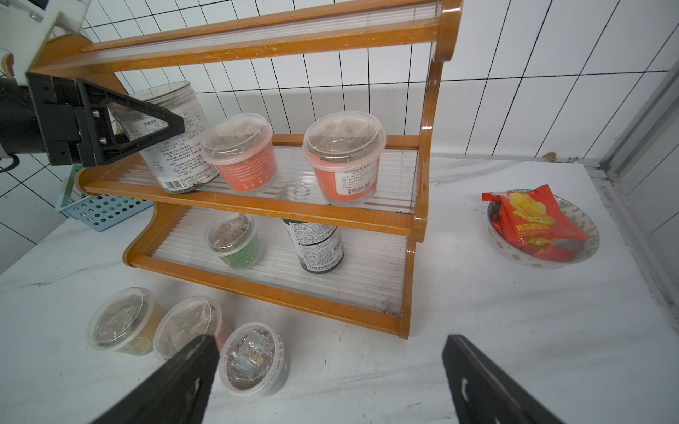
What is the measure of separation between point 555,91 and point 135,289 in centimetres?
73.7

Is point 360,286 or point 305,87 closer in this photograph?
point 360,286

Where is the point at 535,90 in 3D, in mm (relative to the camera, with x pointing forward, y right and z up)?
(417, 361, 200)

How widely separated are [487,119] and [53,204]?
40.59 inches

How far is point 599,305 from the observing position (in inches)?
11.64

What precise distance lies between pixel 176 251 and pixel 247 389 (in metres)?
0.317

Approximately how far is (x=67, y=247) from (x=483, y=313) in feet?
2.662

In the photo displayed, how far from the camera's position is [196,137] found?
0.907 feet

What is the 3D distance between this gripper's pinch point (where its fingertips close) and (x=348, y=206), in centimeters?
16.6

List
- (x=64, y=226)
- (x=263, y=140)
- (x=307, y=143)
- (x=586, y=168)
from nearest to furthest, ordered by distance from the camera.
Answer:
(x=307, y=143)
(x=263, y=140)
(x=586, y=168)
(x=64, y=226)

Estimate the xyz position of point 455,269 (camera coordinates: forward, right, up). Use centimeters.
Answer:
(35.4, 18.6, -7.9)

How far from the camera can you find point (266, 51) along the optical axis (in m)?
0.178

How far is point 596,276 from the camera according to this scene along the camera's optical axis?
31.9 centimetres

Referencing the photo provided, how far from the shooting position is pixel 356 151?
0.693ft

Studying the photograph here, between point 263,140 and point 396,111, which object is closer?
point 263,140

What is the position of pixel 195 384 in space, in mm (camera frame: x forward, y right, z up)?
(82, -47, -56)

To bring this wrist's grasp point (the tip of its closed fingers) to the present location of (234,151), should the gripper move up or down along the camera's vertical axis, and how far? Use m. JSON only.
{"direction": "up", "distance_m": 0.109}

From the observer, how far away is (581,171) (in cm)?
43.6

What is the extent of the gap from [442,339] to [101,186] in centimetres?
51.4

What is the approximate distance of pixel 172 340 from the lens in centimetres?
28.9

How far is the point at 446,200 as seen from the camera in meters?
0.442

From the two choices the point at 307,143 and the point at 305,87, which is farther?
the point at 305,87

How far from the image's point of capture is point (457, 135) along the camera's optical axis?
1.676ft

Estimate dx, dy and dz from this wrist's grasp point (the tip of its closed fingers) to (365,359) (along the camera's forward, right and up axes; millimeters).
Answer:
(200, 42, -121)

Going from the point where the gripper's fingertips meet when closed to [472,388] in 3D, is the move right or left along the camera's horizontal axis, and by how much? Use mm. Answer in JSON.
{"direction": "right", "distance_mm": 45}

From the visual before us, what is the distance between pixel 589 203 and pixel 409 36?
45.7cm

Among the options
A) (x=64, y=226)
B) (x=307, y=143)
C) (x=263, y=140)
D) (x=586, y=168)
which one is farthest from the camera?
(x=64, y=226)
